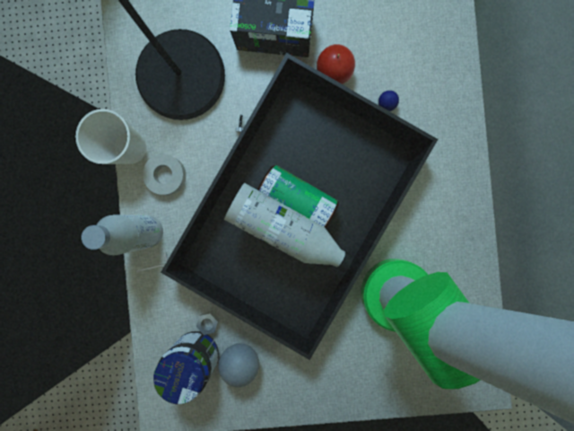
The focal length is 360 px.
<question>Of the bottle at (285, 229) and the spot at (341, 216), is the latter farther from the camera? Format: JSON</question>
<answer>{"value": true}</answer>
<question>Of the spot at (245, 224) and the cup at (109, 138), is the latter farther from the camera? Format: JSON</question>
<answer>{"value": true}</answer>
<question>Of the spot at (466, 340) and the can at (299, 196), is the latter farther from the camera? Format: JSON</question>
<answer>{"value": true}</answer>
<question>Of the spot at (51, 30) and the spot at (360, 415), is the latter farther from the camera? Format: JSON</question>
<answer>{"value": false}</answer>
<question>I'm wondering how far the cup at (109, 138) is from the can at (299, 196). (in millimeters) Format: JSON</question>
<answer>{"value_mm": 333}</answer>
